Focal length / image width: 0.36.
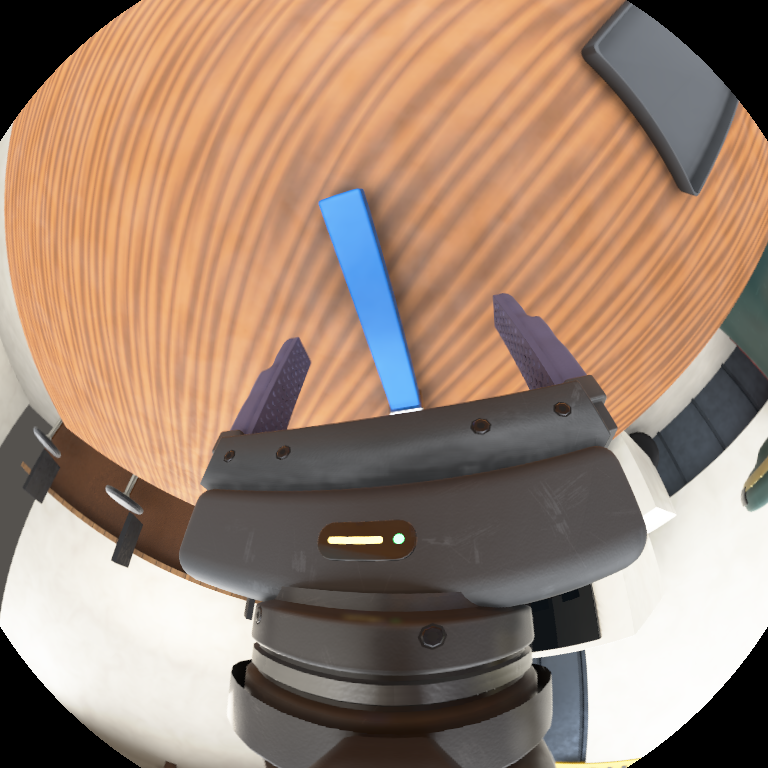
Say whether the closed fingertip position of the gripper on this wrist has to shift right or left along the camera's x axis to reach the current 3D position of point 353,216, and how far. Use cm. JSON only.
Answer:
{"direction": "left", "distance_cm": 2.3}

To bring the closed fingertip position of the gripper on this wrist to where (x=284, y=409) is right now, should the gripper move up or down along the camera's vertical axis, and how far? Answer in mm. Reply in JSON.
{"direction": "down", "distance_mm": 43}

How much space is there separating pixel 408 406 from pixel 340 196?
0.518 ft

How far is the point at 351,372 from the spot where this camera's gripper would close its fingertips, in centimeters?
8.2

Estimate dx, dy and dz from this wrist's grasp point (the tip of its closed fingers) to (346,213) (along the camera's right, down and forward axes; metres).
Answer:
(-0.026, -0.060, -0.024)

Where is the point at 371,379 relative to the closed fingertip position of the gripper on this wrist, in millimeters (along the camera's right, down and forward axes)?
(-17, 27, 77)

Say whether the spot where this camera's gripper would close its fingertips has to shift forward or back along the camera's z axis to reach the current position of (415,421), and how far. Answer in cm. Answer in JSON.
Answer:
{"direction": "back", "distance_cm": 8.4}

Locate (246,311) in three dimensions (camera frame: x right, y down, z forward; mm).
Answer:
(-104, -55, 185)

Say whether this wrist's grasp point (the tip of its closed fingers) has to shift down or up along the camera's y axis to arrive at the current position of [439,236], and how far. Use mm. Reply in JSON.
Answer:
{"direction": "up", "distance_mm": 60}

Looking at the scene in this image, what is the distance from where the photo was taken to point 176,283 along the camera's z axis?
0.542 feet

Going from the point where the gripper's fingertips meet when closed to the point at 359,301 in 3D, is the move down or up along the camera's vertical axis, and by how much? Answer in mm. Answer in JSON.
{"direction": "up", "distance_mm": 19}

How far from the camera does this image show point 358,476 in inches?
2.26

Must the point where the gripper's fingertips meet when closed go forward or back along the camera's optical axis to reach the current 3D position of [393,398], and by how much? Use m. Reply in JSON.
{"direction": "forward", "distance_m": 0.063}

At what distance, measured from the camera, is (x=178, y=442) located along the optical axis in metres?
0.312

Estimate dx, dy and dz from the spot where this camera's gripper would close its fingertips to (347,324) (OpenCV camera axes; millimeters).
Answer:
(-33, -12, 44)

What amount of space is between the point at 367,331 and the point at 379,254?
5.1 cm

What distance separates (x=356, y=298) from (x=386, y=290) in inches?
0.74

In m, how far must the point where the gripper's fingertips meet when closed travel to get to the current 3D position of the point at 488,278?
0.077

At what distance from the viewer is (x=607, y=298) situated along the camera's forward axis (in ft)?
0.535

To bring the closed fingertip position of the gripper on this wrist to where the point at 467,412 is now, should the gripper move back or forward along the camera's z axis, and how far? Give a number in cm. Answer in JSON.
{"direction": "back", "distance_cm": 8.7}
